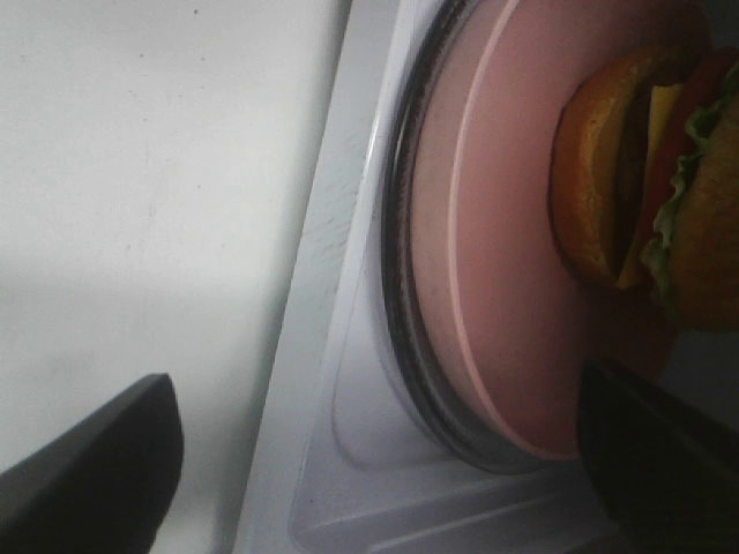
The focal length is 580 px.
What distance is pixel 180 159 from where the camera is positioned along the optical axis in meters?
0.190

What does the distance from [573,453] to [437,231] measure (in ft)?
0.362

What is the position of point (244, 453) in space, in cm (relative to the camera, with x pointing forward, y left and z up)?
(22.8, 4.9, -7.7)

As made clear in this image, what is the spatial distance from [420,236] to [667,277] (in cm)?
9.9

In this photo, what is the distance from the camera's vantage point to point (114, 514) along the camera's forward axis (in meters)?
0.096

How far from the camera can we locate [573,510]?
0.847 feet

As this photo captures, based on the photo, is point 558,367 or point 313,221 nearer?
point 313,221

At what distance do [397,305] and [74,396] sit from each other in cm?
11.9

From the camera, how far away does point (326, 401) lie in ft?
0.622

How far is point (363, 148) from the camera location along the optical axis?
0.611 ft

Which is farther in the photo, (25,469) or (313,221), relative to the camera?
(313,221)

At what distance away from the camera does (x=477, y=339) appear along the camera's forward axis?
0.226 m

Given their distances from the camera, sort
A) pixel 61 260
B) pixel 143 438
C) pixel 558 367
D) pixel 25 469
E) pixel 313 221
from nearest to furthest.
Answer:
pixel 25 469, pixel 143 438, pixel 61 260, pixel 313 221, pixel 558 367

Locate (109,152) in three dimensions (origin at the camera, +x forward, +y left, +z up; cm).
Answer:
(17.6, 7.9, 3.1)

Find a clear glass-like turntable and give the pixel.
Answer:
(398, 335)

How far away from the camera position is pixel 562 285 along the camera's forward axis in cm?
25.6

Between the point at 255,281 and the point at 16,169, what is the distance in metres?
0.085

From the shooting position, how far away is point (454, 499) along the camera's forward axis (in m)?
0.238
